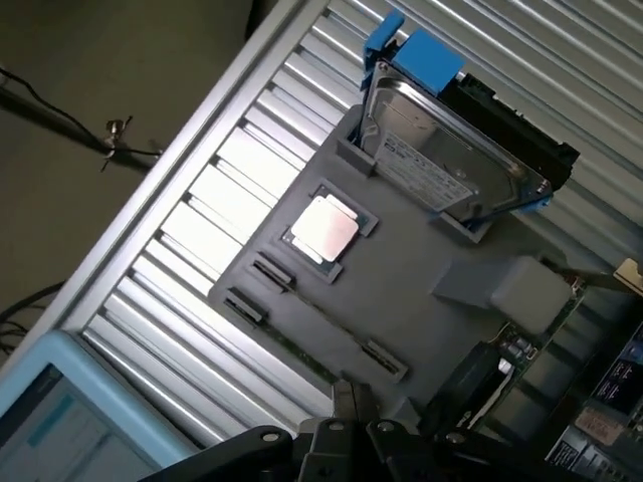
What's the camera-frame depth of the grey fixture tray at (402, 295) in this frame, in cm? about 31.8cm
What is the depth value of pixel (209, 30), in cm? about 131.0cm
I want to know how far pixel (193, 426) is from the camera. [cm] about 32.8cm
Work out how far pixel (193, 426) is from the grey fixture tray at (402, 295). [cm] about 20.5cm
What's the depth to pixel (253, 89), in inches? about 13.4in
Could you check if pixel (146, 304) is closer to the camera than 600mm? yes
